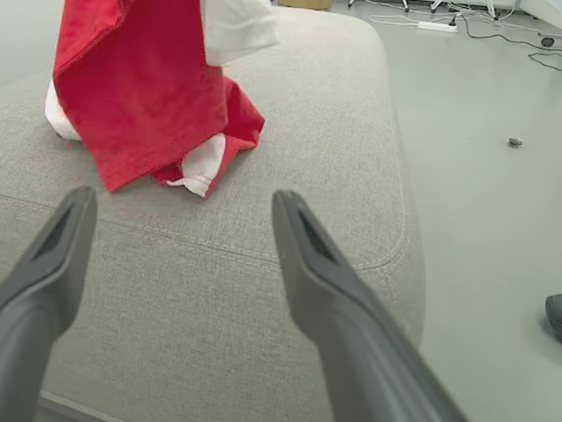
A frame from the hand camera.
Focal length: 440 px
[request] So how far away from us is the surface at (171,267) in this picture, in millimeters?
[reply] The camera is 340 mm from the surface at (171,267).
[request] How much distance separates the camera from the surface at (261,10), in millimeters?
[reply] It's about 266 mm away.
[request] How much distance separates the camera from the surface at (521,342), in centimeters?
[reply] 80.0 cm from the camera.
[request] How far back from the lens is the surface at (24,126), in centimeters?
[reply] I'd estimate 40.6 cm.
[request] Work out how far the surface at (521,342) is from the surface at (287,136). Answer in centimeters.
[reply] Roughly 57.4 cm.
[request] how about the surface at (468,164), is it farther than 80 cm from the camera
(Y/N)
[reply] Y
